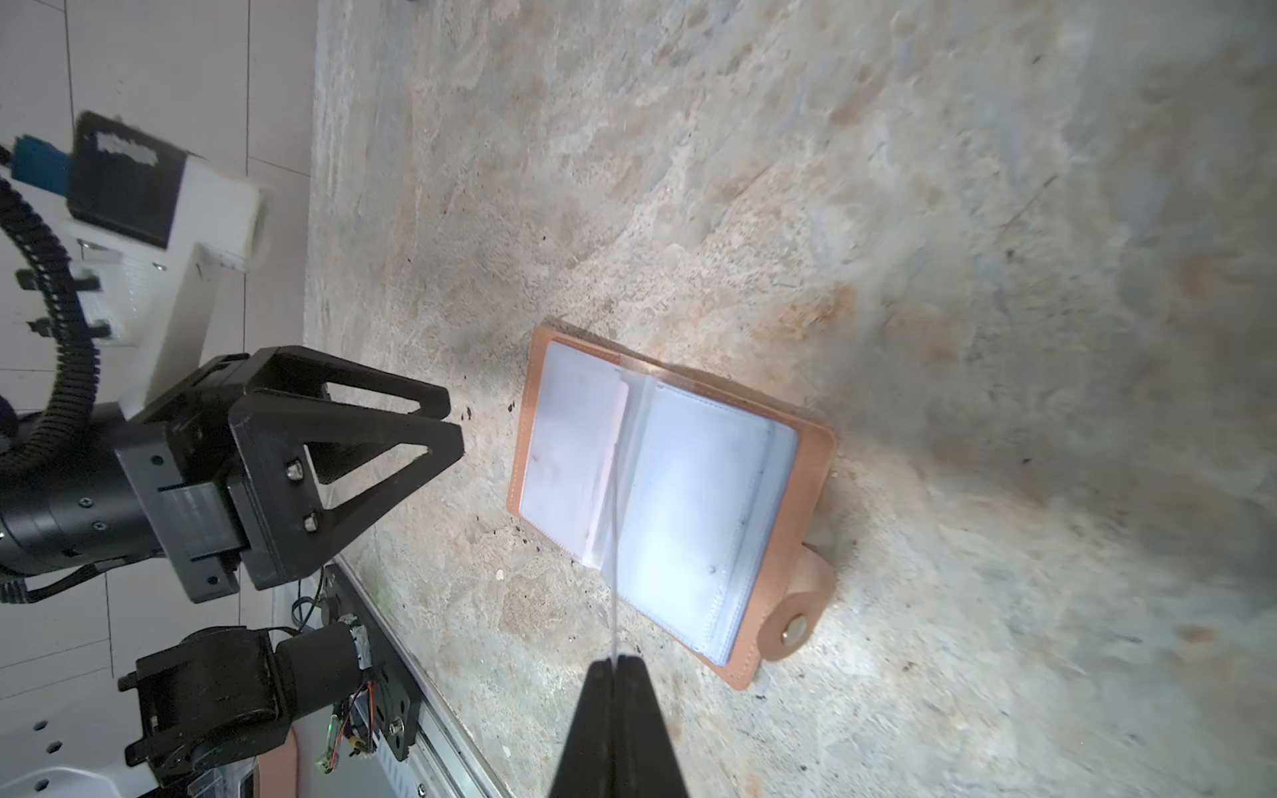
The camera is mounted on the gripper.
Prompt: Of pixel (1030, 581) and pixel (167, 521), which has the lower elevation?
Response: Pixel (1030, 581) is lower.

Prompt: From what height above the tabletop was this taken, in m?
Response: The camera is at 0.170 m.

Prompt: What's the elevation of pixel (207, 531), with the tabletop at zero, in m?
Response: Its height is 0.143 m.

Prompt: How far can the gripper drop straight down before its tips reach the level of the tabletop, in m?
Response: I'd estimate 0.101 m.

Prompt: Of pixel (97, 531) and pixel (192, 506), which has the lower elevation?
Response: Pixel (192, 506) is lower.

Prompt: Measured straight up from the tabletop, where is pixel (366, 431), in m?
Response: Its height is 0.092 m.

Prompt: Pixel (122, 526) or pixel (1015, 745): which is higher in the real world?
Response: It's pixel (122, 526).

